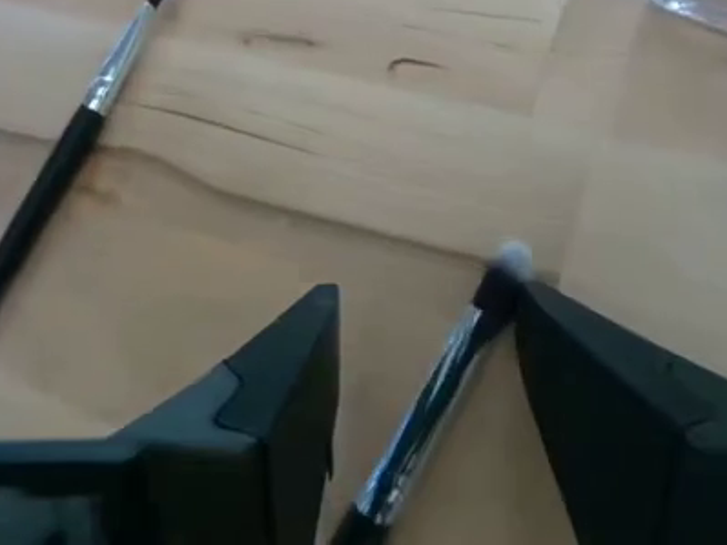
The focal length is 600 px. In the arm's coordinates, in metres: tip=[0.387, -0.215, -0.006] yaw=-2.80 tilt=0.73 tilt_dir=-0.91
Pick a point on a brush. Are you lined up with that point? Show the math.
Brush: at (440, 390)
Where the gripper would land if lowered straight down: (444, 316)
Error right in the image ≈ -0.002 m
Error up in the image ≈ -0.013 m
Image right, in the arm's axes = (cos(yaw), sin(yaw)) = (cos(-2.80), sin(-2.80)) = (-0.942, -0.335)
Image up, in the arm's axes = (-sin(yaw), cos(yaw)) = (0.335, -0.942)
Move = error right × image right + error up × image up = -0.002 × (-0.942, -0.335) + (-0.013) × (0.335, -0.942) = (-0.002, 0.013) m
Goal = tip + move = (0.387, -0.215) + (-0.002, 0.013) = (0.385, -0.202) m
Length of the move = √((-0.002)² + 0.013²) = 0.013 m
Lined up (within 0.02 m)? 0.013 < 0.02, so yes
